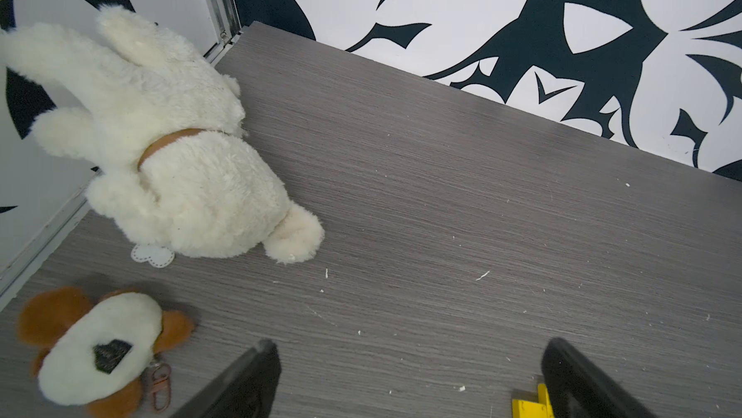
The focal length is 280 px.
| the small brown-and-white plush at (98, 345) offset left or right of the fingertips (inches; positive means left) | 9.0 |
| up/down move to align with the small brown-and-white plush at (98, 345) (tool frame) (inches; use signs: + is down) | 3.8 |
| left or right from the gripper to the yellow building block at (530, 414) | right |
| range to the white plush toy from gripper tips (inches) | 8.6 |
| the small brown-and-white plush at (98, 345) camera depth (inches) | 8.2 |
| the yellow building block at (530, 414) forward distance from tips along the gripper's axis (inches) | 3.5 |
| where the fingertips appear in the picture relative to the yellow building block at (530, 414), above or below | above |
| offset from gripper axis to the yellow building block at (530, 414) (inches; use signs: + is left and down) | -4.8, 8.1 |
